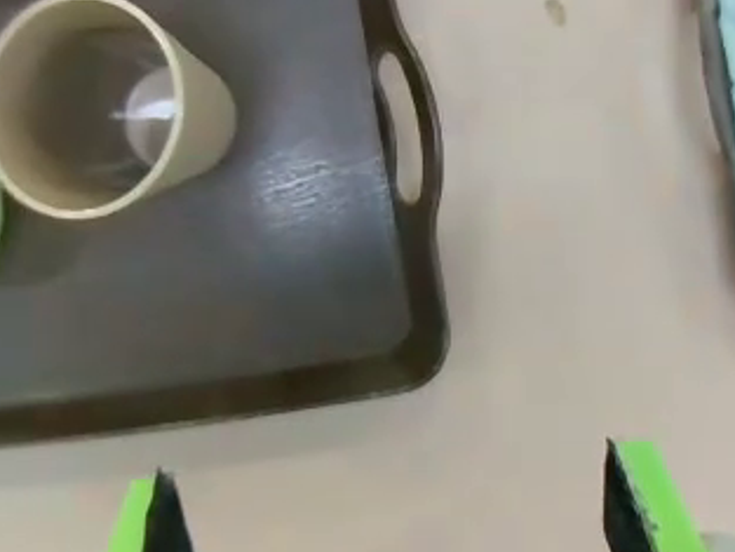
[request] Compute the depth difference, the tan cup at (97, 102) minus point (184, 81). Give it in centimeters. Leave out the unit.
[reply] 15.2
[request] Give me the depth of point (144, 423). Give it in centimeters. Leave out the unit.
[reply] 48.0
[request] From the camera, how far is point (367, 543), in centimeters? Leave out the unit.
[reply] 51.3
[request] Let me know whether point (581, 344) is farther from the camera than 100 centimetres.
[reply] No
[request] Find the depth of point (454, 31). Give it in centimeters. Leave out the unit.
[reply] 46.3
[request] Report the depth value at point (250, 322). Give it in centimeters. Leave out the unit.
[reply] 49.1
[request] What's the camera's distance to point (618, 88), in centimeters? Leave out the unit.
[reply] 46.3
